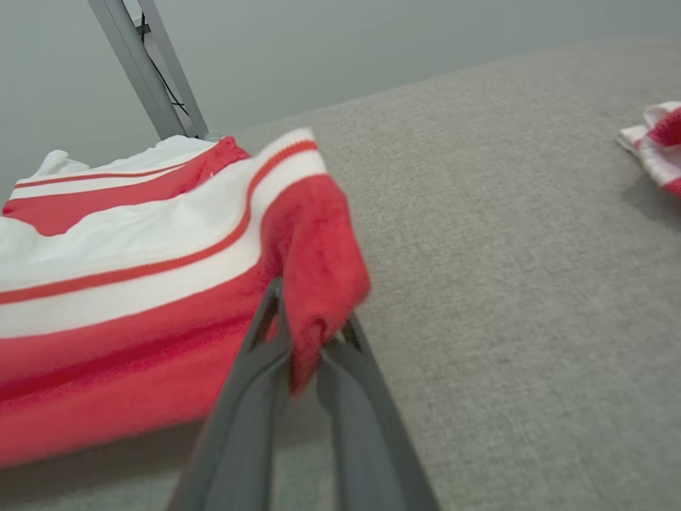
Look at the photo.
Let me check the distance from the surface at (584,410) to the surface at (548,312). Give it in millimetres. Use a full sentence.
The direct distance between the surface at (584,410) and the surface at (548,312) works out to 33 millimetres.
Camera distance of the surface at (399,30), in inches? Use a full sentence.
Relative to the camera, the surface at (399,30) sits at a depth of 21.9 inches.
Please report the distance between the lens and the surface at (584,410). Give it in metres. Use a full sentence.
The distance between the lens and the surface at (584,410) is 0.115 metres.
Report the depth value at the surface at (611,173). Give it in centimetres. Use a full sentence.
The surface at (611,173) sits 18.6 centimetres from the camera.
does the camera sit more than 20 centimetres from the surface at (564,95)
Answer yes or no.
yes
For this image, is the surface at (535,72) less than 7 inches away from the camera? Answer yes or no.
no
